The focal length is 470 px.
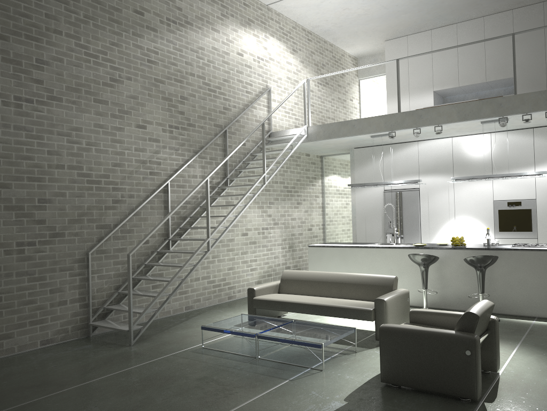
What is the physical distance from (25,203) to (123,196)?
4.63 ft

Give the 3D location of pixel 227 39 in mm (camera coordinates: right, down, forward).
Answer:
(-870, -3124, 8921)

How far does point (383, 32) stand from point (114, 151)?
784 centimetres

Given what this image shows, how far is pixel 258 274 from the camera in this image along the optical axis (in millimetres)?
9451

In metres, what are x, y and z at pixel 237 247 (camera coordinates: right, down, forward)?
(-0.68, 0.79, 8.96)

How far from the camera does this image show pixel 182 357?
530 centimetres

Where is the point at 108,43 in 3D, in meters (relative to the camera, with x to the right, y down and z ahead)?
(-2.36, -2.32, 6.77)

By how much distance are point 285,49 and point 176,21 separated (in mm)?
3287

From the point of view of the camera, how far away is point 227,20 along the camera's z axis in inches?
353

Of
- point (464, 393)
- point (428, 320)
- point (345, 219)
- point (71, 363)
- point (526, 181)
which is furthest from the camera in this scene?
point (345, 219)

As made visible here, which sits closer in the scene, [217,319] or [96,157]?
[96,157]

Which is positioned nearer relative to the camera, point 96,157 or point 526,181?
point 96,157

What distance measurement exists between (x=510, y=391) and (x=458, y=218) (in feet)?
18.2

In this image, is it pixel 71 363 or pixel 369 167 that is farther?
pixel 369 167

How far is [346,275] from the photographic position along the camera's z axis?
6.63 m

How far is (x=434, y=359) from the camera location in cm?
396

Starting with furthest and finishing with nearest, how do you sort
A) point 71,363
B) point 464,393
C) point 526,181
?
point 526,181 → point 71,363 → point 464,393

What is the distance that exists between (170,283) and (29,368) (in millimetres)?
1923

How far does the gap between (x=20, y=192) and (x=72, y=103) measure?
140 cm

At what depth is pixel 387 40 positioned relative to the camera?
40.2 ft

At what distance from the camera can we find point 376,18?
10891 millimetres

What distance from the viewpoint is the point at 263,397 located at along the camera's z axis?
13.3 feet

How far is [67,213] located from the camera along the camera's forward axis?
243 inches
